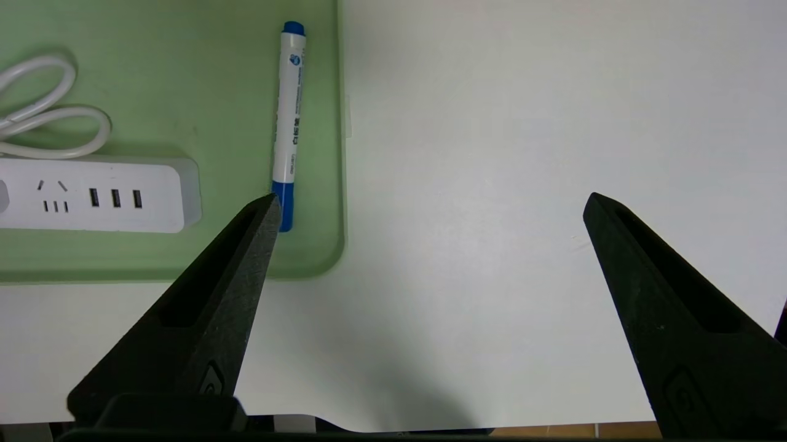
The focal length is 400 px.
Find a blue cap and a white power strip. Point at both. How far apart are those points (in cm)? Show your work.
Blue cap: pixel (293, 28), depth ≈ 25.9 cm
White power strip: pixel (115, 194), depth ≈ 26.6 cm
Gap in the image plane ≈ 16.2 cm
Depth gap = 26.6 - 25.9 = 0.7 cm
Total distance = √(gap in the image plane² + depth gap²) = √(16.2² + 0.7²) = 16.2 cm
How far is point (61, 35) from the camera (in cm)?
26.3
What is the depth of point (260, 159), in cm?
29.6
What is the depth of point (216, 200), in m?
0.303
